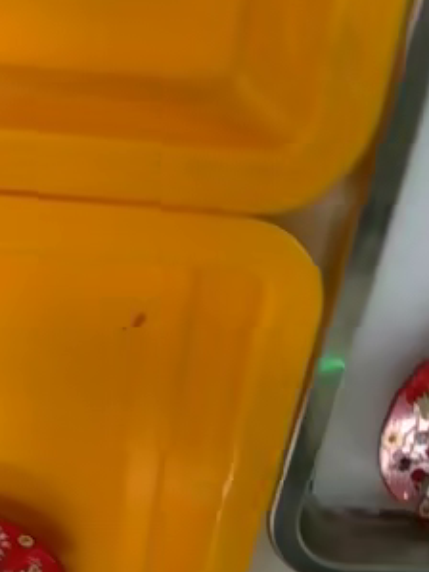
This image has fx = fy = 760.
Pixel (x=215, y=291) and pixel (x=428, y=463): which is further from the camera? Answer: I think pixel (x=428, y=463).
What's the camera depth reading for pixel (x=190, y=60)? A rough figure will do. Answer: Roughly 24 cm from the viewpoint.
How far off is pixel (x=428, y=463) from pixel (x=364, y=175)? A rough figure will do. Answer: 13 cm
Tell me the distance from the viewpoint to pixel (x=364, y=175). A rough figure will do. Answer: It's 25 cm away.
